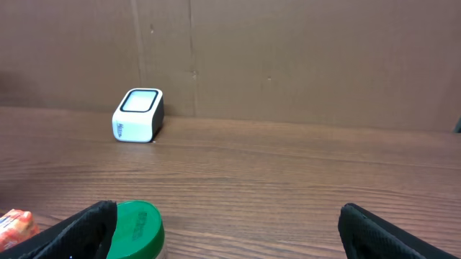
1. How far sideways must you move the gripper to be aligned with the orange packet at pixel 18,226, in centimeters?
About 22.9 cm left.
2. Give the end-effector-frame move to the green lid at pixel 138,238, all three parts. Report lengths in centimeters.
Move the gripper 6.8 cm left, 7.8 cm down and 5.3 cm forward.
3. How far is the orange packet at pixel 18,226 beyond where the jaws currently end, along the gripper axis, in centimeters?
Still 11.2 cm.
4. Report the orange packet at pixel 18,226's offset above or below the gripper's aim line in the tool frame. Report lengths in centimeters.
That's 13.1 cm down, gripper frame.
